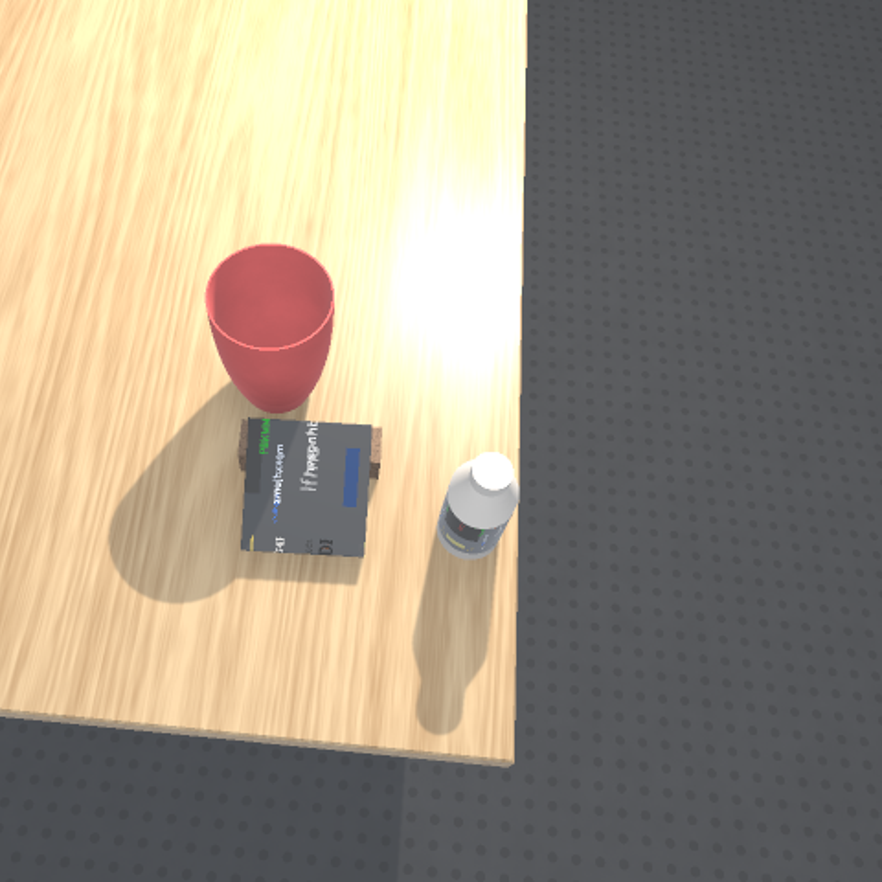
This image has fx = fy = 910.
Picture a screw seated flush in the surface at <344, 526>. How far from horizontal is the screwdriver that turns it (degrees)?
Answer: 64
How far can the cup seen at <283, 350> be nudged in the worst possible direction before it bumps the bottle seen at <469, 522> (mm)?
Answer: 139
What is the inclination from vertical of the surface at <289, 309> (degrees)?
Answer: 9
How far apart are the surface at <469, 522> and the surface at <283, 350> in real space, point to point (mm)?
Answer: 188
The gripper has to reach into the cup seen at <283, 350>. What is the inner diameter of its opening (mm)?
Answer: 95
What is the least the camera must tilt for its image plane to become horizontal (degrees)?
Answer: 27
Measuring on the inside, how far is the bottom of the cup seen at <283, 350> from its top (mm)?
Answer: 133
